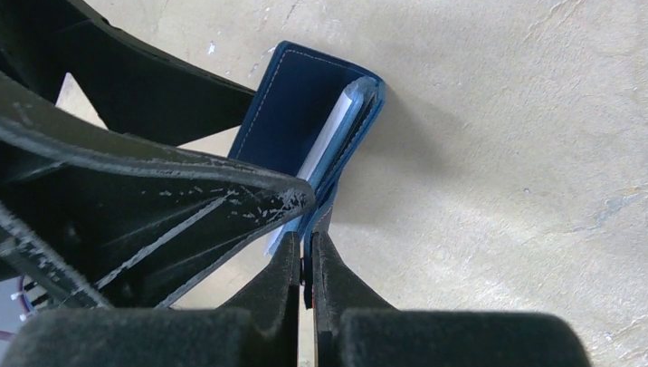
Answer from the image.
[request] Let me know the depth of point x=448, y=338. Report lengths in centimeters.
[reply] approximately 3.2 centimetres
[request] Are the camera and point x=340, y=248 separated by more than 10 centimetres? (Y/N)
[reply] Y
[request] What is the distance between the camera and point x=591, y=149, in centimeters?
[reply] approximately 18.4 centimetres
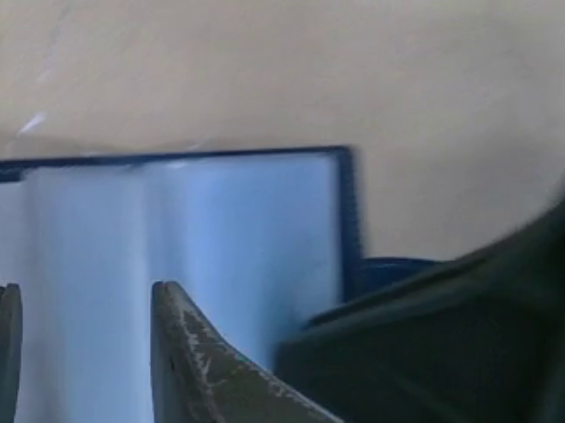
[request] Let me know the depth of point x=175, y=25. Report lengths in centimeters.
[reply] approximately 24.0 centimetres
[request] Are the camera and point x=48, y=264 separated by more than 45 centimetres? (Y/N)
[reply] N
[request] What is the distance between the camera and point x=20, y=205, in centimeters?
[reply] approximately 20.8 centimetres
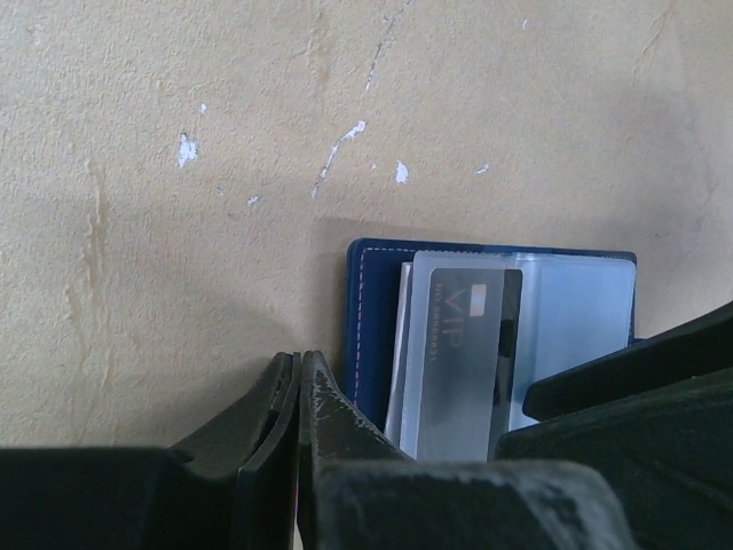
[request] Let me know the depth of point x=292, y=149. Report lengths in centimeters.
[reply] approximately 14.6 centimetres
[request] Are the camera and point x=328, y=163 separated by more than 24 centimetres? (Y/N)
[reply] N
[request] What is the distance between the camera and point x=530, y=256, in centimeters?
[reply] approximately 19.0 centimetres
